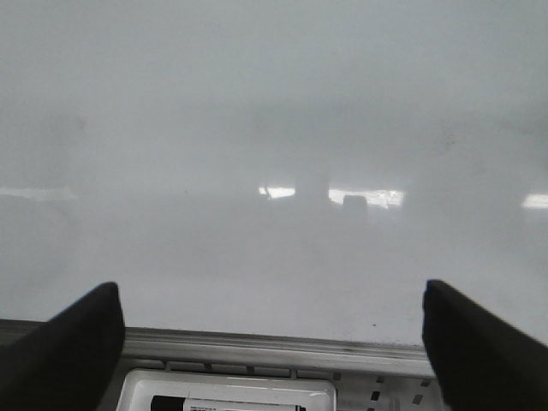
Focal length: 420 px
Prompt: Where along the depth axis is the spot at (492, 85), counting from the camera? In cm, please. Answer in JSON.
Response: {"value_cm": 24.5}

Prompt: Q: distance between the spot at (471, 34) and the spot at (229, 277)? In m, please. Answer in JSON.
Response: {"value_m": 0.205}

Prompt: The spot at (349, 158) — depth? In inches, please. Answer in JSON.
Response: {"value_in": 10.1}

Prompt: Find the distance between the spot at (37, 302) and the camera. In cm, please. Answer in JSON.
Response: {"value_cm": 28.3}

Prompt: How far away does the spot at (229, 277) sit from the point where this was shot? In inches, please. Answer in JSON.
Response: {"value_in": 10.6}

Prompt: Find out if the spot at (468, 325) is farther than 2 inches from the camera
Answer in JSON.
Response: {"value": true}

